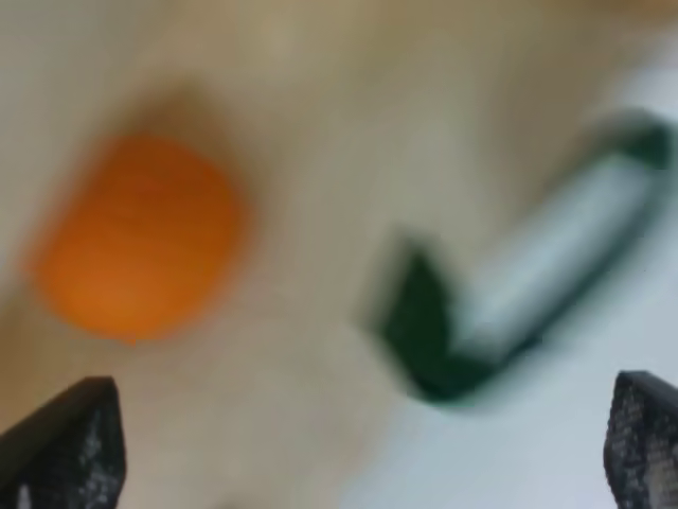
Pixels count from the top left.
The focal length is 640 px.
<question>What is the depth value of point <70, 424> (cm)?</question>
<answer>10.6</answer>
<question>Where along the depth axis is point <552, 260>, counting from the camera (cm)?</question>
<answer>24.2</answer>
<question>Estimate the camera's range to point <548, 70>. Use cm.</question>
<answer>24.5</answer>
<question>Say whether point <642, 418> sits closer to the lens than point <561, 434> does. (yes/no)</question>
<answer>yes</answer>
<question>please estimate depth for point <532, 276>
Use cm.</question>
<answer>24.4</answer>
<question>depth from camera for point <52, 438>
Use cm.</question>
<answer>10.1</answer>
